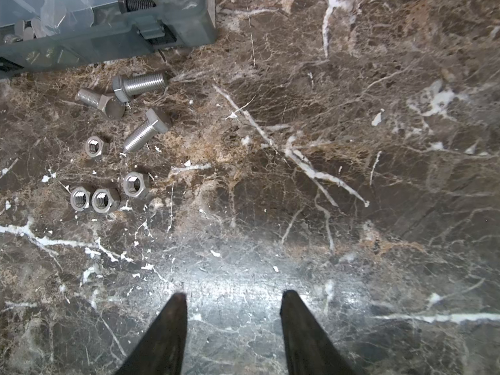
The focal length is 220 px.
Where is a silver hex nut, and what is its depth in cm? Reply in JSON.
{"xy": [136, 187], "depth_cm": 23.4}
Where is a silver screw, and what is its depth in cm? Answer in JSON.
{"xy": [156, 125], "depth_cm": 20.9}
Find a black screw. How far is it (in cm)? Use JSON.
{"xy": [130, 3], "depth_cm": 22.3}
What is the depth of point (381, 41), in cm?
19.2
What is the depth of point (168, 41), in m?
0.214
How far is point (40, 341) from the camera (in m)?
0.253
